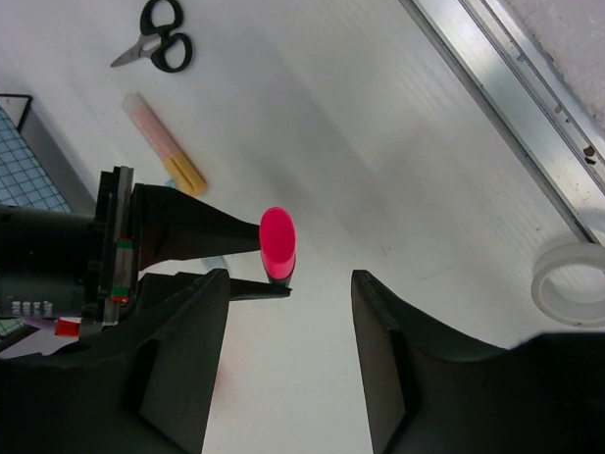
Q: At what distance from the camera does point (x=46, y=222) appear?
A: Roughly 0.19 metres.
Q: How far does the camera sit from point (x=95, y=95)?
A: Roughly 0.41 metres.
Q: What's the depth to point (x=470, y=190)?
A: That's 0.25 metres.
Q: Compute the norm of the vector from point (x=470, y=190) to point (x=95, y=95).
A: My estimate is 0.39 metres.
Q: Say how far point (x=437, y=101) is from point (x=46, y=222).
A: Approximately 0.23 metres.
Q: What's the distance from my viewpoint to point (x=497, y=250)?
A: Roughly 0.26 metres from the viewpoint.
Q: Guess how far point (x=519, y=303) is from the lens.
A: Point (x=519, y=303) sits about 0.26 metres away.
Q: please estimate depth for point (x=421, y=33)
A: Approximately 0.23 metres.
